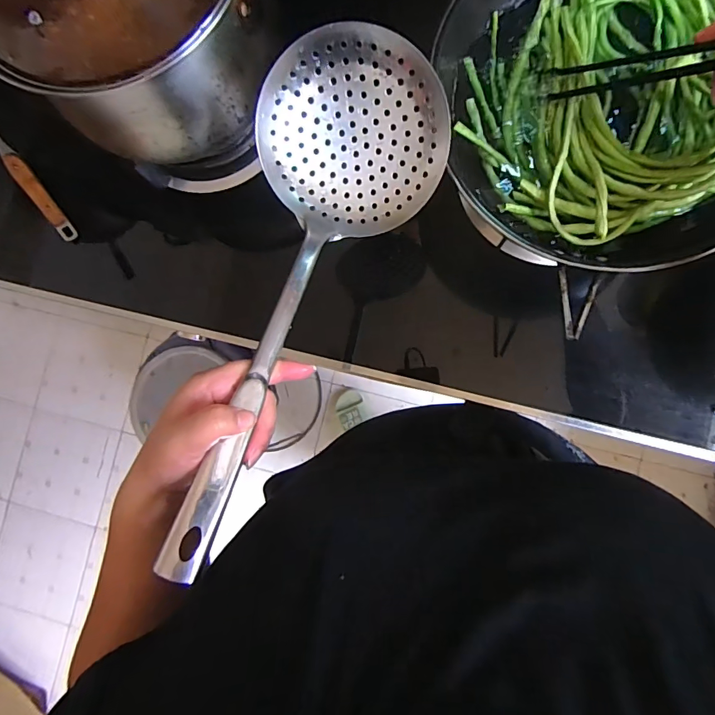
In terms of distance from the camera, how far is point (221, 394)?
29.9 cm

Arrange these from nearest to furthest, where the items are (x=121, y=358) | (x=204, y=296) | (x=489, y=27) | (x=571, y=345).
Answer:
(x=489, y=27)
(x=571, y=345)
(x=121, y=358)
(x=204, y=296)

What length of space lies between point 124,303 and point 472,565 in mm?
1787

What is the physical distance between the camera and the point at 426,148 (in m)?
0.350

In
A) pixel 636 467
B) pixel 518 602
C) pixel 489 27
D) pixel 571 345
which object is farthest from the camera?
pixel 636 467

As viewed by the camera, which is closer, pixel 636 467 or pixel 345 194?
pixel 345 194

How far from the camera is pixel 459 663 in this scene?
0.185m

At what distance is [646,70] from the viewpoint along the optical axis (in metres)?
0.392

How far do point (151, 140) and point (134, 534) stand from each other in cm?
35.4

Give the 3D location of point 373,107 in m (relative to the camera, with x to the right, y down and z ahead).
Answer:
(0.013, -0.201, 0.347)

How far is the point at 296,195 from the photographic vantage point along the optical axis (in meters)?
0.364

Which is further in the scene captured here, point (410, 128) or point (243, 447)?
point (410, 128)

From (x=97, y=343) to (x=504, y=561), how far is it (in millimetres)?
1560

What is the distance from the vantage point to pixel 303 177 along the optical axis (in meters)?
0.366

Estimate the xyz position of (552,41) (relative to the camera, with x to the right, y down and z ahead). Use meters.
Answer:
(0.188, -0.304, 0.409)

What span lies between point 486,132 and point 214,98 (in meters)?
0.263

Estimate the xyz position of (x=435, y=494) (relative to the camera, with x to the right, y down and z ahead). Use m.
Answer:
(0.045, 0.079, 0.255)

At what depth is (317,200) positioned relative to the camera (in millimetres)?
371

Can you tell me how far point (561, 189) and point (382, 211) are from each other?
0.558 feet

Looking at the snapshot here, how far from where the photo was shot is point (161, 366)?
0.906 metres

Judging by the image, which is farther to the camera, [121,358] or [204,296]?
[204,296]

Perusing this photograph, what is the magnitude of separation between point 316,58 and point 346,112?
4.3 cm

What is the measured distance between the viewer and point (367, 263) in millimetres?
702
